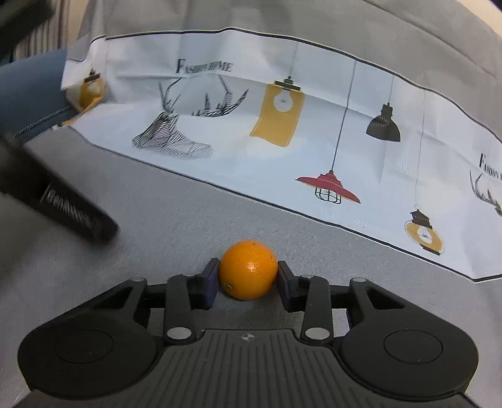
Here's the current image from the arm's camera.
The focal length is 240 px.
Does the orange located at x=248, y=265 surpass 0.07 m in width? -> no
